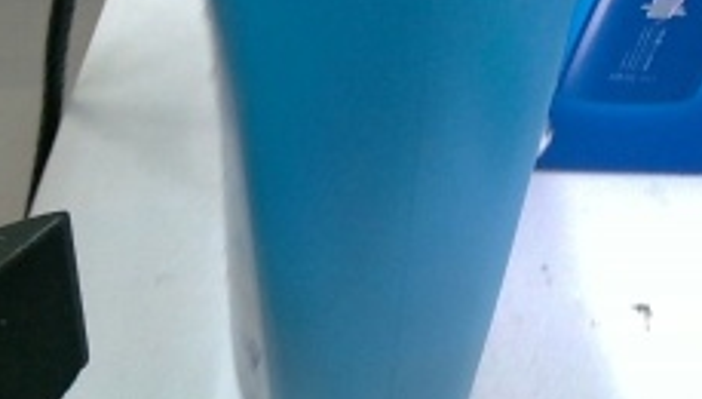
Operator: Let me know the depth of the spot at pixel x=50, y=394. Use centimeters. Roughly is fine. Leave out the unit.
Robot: 8
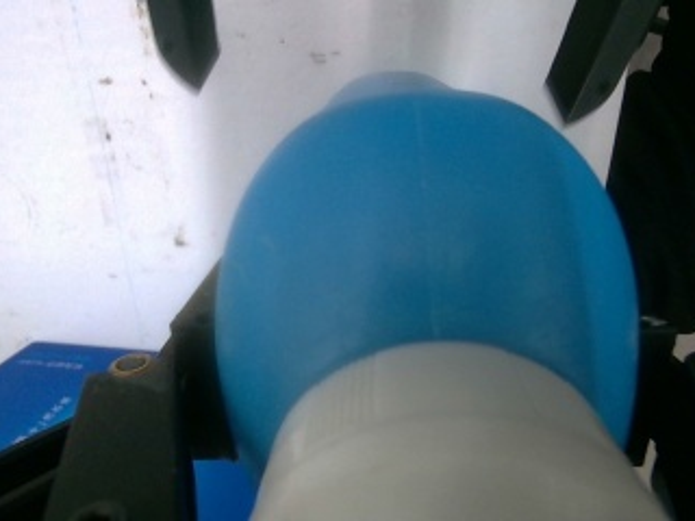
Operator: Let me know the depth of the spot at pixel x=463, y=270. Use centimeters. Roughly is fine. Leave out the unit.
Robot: 7
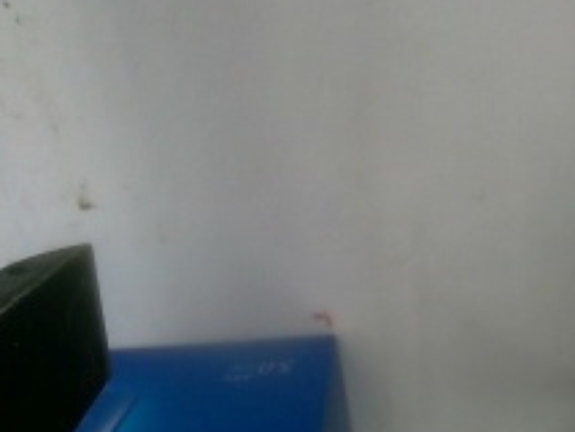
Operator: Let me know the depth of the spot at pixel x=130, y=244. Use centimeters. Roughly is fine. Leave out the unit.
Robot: 31
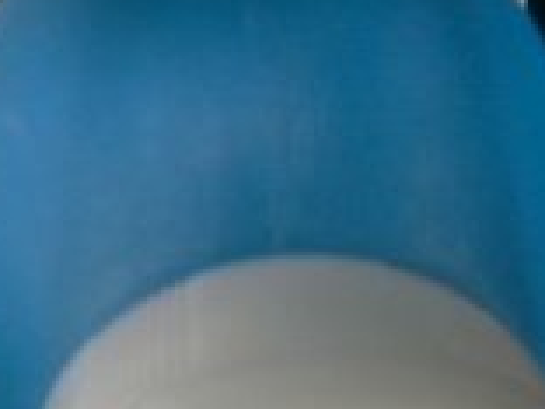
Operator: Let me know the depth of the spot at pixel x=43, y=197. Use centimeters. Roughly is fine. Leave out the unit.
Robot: 6
